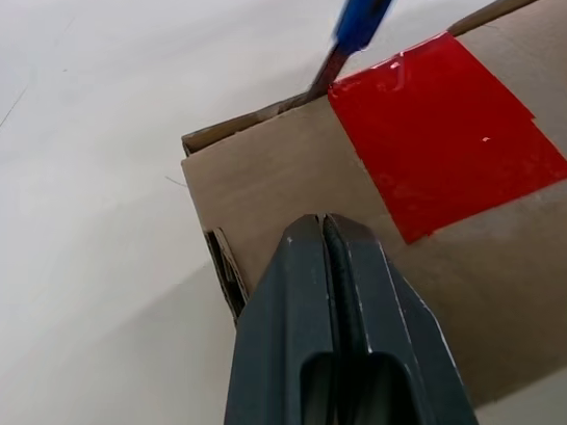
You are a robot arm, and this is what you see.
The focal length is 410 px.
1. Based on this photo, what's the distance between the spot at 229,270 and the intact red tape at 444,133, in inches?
Just about 2.6 in.
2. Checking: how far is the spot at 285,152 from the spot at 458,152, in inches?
My estimate is 1.8 in.
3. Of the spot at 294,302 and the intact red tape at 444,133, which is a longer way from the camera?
Farther: the intact red tape at 444,133
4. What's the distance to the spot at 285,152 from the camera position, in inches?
Roughly 4.5 in from the viewpoint.
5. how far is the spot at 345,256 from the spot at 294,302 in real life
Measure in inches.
They're about 0.7 in apart.
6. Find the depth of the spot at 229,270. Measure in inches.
4.2 in, roughly.
